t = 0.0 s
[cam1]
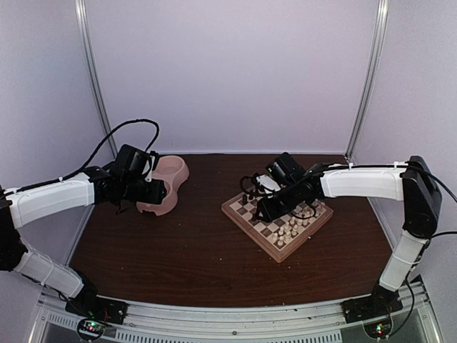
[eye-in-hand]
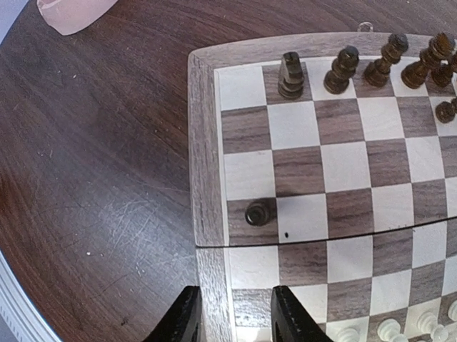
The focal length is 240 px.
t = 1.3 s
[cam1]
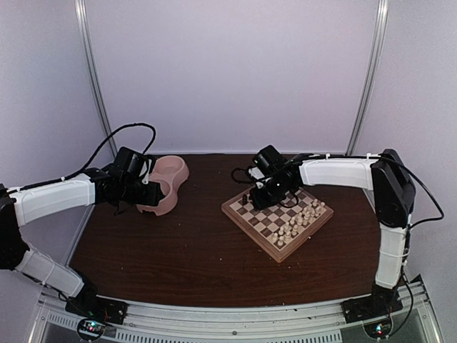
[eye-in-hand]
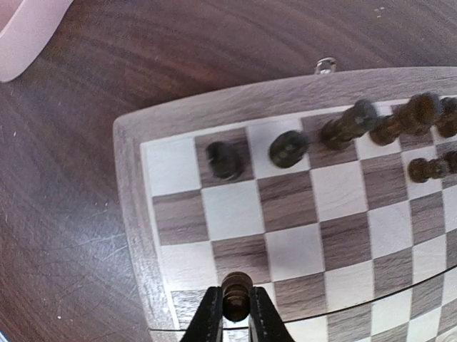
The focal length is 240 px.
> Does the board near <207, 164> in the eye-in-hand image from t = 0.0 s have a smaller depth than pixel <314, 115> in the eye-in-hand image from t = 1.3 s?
No.
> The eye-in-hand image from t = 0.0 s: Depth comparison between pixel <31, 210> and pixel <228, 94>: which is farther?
pixel <31, 210>
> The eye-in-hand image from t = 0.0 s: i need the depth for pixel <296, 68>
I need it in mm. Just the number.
116
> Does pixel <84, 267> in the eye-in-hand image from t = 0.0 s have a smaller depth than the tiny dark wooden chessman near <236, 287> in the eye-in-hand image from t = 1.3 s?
No.
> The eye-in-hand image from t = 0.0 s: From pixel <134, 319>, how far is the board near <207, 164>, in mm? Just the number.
163
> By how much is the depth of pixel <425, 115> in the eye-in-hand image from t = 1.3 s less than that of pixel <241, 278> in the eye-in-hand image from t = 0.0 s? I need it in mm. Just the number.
67
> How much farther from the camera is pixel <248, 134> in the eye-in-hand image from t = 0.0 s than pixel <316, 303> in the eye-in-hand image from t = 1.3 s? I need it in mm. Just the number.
31
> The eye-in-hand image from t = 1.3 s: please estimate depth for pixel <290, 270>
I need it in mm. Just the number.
125
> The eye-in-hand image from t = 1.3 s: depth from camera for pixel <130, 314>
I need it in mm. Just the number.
159
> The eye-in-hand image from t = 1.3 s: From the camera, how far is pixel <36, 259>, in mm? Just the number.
172
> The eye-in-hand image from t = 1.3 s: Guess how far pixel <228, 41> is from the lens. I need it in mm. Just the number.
164
